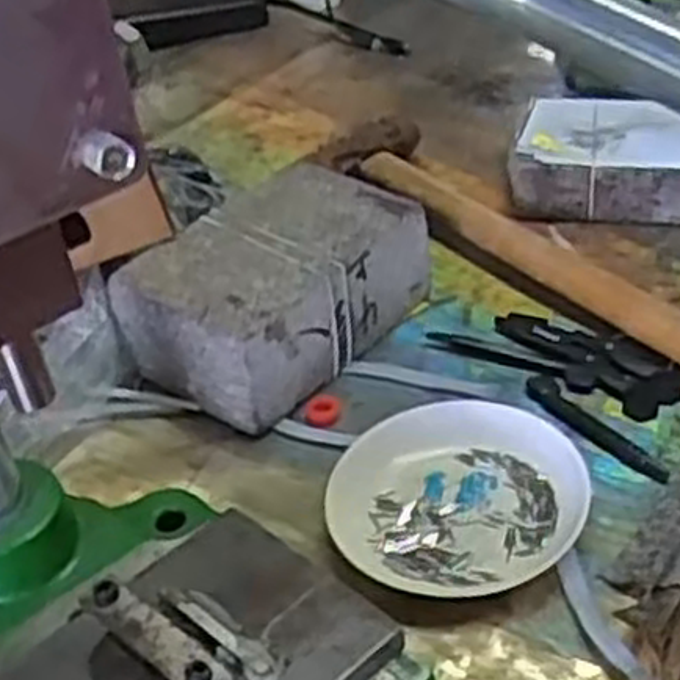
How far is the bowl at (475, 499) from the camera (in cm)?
53.9
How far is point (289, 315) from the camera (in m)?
0.595
